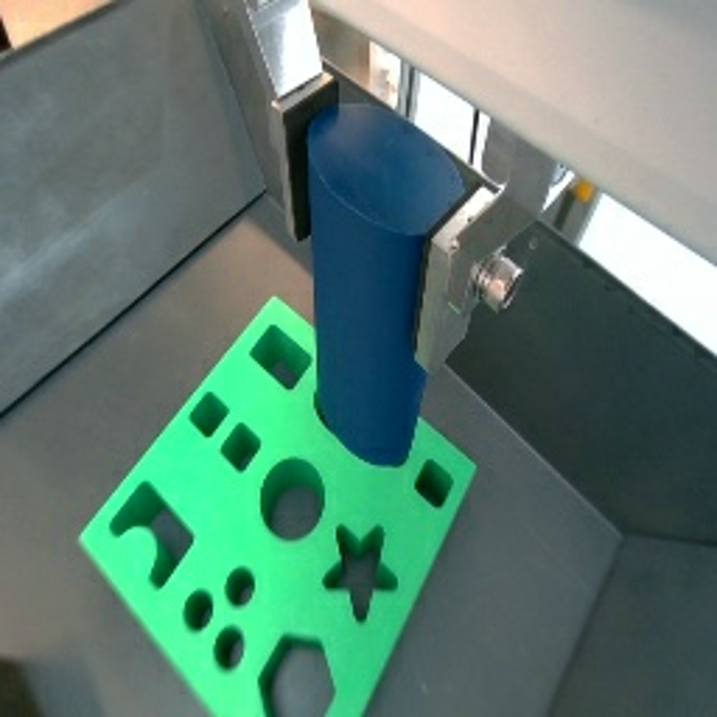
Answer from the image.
| depth reading for the spot at pixel (264, 239) | 537 millimeters |
| the spot at pixel (40, 135) distance to camera | 440 millimeters |
| farther one between the spot at pixel (365, 665) and the spot at pixel (191, 345) | The spot at pixel (191, 345) |
| more distant of the spot at pixel (343, 662) / the spot at pixel (536, 485) | The spot at pixel (536, 485) |
| camera range to the spot at pixel (163, 511) | 394 millimeters |
